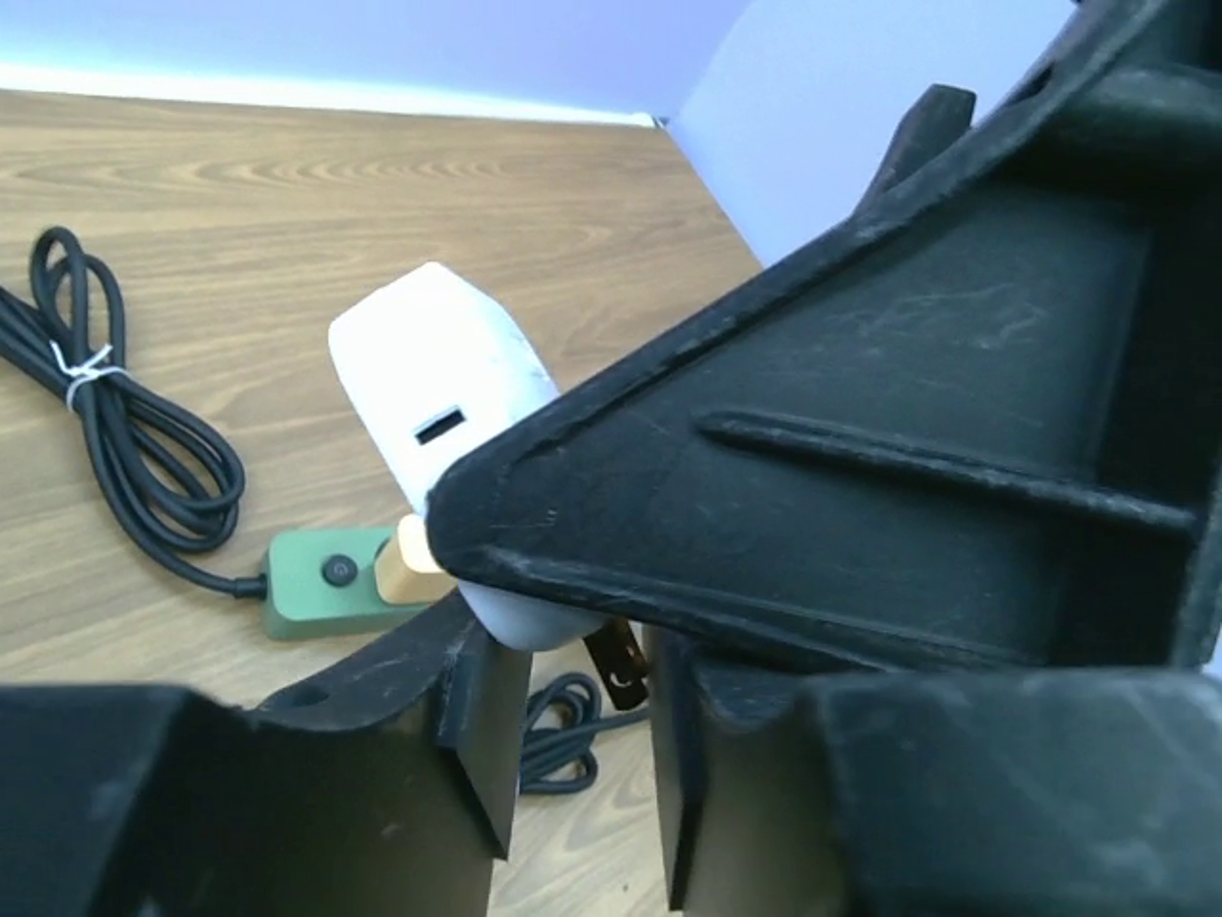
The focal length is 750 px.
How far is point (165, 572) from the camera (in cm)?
34.0
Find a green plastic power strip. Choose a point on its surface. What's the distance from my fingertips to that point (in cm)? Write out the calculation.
Where the fingertips would meet: at (587, 550), depth ≈ 14.9 cm
Green plastic power strip: at (308, 606), depth ≈ 33.7 cm
Forward = object depth - fingertip depth = 33.7 - 14.9 = 18.8 cm
Right of the fingertips ≈ -13.4 cm
Down from the fingertips ≈ 4.6 cm
Straight-line distance = √(forward² + right² + down²) = √(18.8² + (-13.4)² + 4.6²) = 23.5 cm
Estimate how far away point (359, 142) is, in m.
0.545
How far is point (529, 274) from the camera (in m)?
0.570
